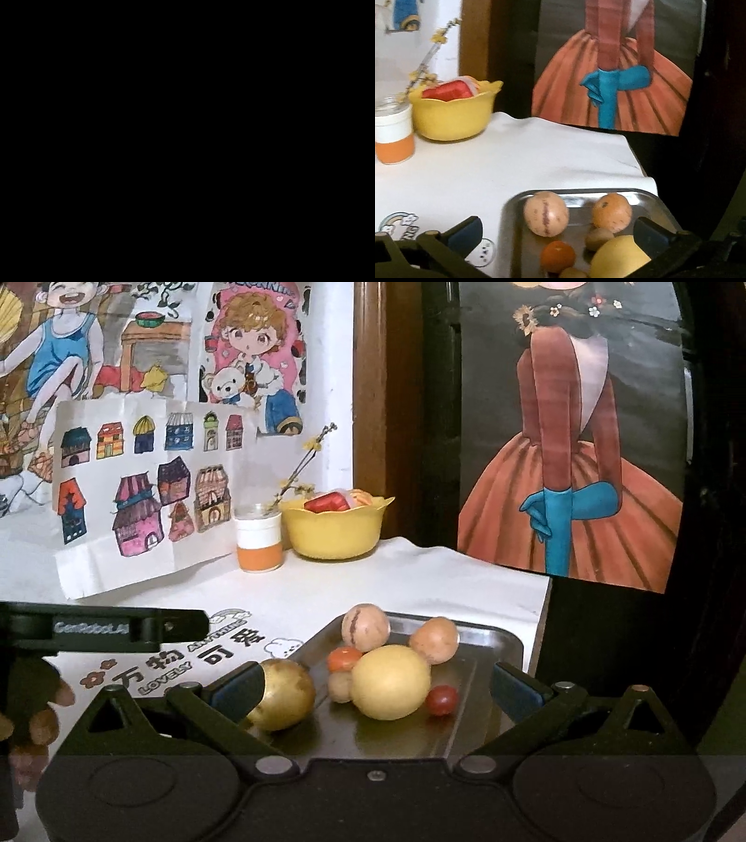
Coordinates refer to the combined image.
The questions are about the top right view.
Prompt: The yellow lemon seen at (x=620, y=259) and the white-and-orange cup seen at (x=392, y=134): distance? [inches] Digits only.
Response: 14.7

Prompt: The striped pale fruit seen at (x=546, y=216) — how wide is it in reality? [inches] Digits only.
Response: 1.9

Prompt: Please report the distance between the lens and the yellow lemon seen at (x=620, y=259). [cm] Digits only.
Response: 17.3

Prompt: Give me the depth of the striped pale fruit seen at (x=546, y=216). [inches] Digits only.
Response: 9.4

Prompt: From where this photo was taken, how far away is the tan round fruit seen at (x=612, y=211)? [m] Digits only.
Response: 0.247

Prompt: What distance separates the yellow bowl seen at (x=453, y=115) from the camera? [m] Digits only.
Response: 0.388

